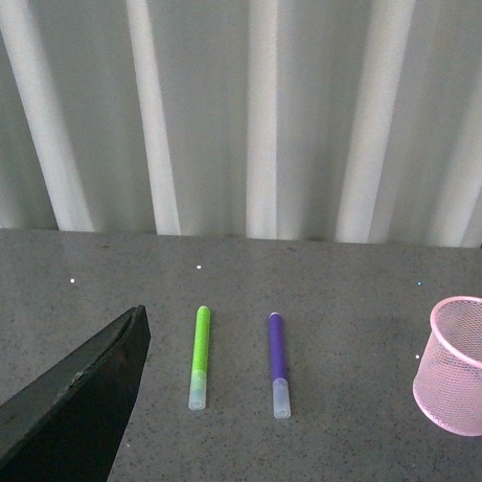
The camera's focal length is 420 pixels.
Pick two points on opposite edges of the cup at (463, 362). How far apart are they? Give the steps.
Physical size ≈ 12.8 cm
Endpoints: (450, 432), (476, 297)
Size in the image = √((476 - 450)² + (432 - 297)²) = 137 px
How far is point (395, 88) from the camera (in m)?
0.531
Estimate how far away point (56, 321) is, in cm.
49.2
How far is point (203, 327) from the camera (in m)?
0.478
